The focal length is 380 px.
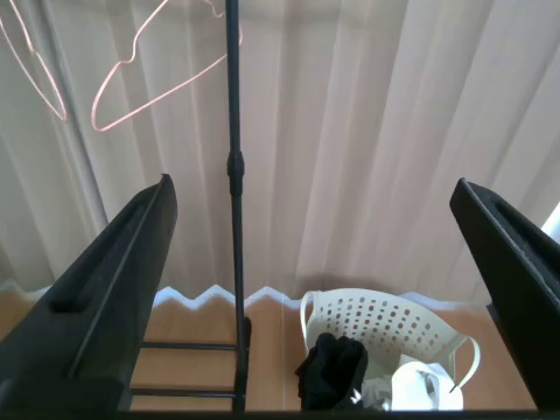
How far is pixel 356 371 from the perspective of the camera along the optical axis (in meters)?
0.905

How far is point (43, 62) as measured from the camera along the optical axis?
33.83 inches

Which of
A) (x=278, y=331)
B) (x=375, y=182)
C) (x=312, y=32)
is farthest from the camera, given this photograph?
(x=278, y=331)

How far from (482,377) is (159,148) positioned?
1340mm

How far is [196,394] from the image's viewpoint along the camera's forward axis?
1229mm

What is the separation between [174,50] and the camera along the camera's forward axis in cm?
89.5

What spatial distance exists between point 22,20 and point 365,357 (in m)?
1.087

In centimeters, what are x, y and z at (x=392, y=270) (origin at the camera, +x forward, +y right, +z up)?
(145.8, 43.9, -23.2)

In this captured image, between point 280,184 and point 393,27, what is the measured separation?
52.8 cm

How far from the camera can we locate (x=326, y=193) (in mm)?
1192

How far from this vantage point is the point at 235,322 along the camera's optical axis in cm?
145.6

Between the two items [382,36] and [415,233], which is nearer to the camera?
[382,36]

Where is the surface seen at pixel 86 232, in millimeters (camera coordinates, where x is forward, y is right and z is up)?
(1164, -588, -69)

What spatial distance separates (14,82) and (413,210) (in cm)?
118.6

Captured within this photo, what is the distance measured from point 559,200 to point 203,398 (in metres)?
1.338

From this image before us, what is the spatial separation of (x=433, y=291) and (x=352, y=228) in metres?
0.535

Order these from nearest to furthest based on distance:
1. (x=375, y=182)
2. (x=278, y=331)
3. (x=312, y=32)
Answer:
(x=312, y=32) → (x=375, y=182) → (x=278, y=331)

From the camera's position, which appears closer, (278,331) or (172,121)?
(172,121)

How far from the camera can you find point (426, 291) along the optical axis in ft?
5.072

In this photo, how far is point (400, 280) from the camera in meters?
1.506

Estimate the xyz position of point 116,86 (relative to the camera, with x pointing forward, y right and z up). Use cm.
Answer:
(94.6, -40.7, 30.7)

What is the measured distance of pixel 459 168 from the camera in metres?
1.142
